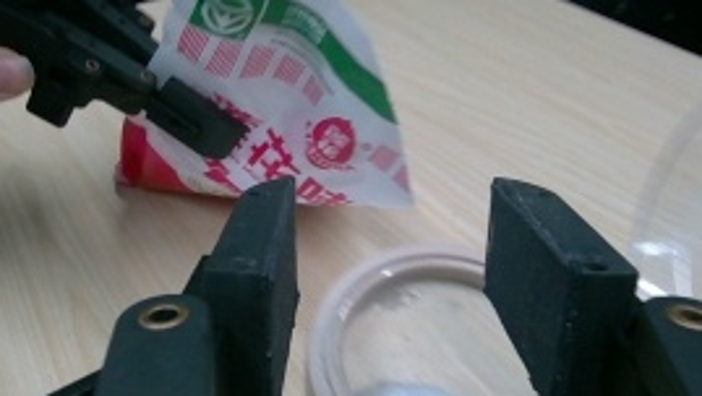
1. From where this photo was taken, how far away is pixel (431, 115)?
Pixel (431, 115) appears at a camera distance of 0.409 m.
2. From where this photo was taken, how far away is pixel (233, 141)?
Pixel (233, 141) appears at a camera distance of 0.255 m.
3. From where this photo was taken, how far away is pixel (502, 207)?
Pixel (502, 207) appears at a camera distance of 0.095 m.
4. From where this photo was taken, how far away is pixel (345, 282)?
Pixel (345, 282) appears at a camera distance of 0.170 m.
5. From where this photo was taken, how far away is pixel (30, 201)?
Pixel (30, 201) appears at a camera distance of 0.322 m.
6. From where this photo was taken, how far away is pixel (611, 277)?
Pixel (611, 277) appears at a camera distance of 0.071 m.
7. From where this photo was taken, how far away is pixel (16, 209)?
The scene depth at pixel (16, 209) is 0.317 m.
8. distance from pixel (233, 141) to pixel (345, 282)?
Pixel (233, 141) and pixel (345, 282) sit about 0.111 m from each other.
